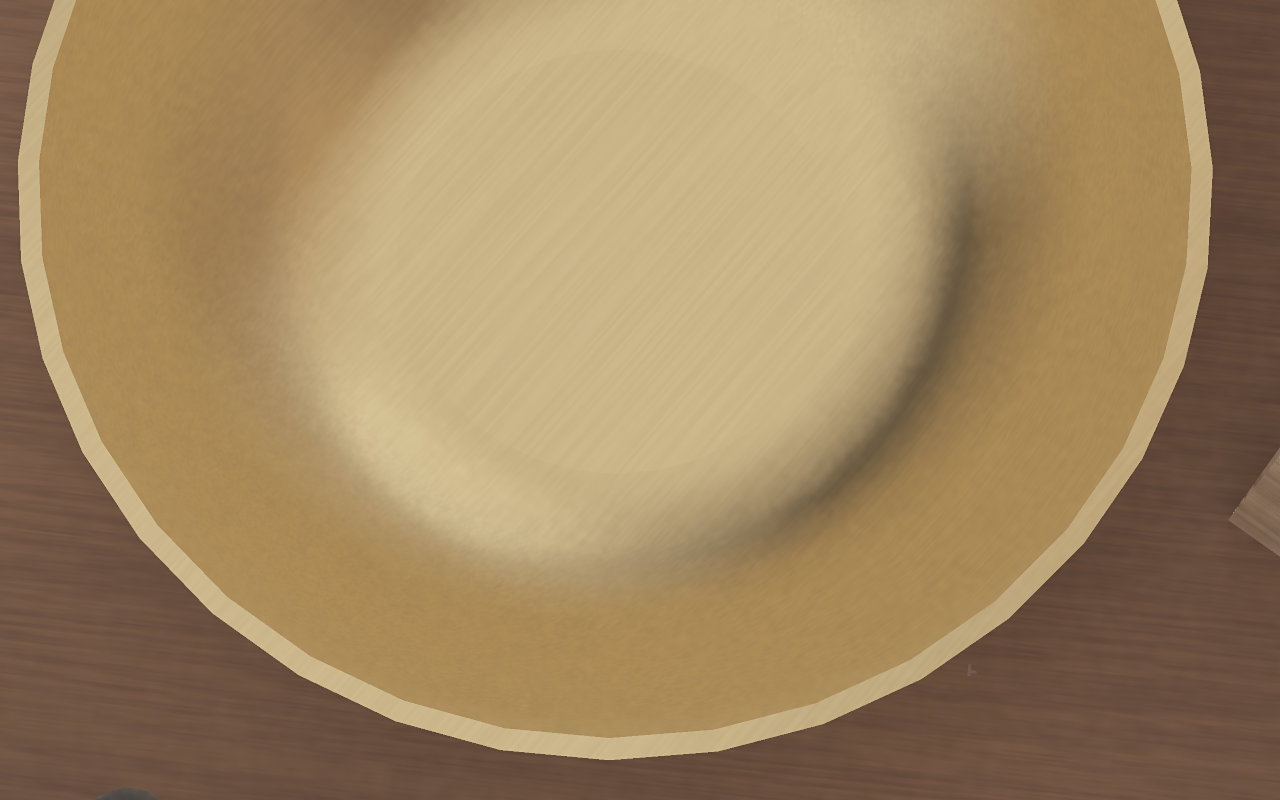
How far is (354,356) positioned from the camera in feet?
1.617

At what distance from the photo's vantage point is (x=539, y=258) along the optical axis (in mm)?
498

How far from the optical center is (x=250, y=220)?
19.34 inches

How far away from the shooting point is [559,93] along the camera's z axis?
19.86 inches

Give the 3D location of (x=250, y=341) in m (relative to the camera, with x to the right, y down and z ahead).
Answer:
(-0.059, -0.009, 0.485)

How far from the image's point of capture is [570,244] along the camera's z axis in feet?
1.635

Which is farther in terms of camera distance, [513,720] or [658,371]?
[658,371]

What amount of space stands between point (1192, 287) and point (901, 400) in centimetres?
5.6

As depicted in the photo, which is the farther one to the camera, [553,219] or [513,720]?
[553,219]

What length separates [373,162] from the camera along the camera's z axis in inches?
19.72

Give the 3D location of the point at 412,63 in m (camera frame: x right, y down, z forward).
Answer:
(-0.036, -0.053, 0.505)

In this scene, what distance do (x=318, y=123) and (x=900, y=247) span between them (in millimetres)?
92

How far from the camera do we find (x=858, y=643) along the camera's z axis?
45.5 cm

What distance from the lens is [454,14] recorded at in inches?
19.91

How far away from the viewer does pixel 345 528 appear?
475 mm

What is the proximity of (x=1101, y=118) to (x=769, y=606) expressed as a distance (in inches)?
3.44

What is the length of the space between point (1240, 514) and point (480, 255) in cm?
12.3

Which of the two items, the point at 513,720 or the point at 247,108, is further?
the point at 247,108

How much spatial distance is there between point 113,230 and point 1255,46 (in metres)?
0.182

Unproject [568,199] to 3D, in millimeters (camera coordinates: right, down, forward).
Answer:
(-11, -31, 500)

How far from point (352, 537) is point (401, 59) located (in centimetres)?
8.0
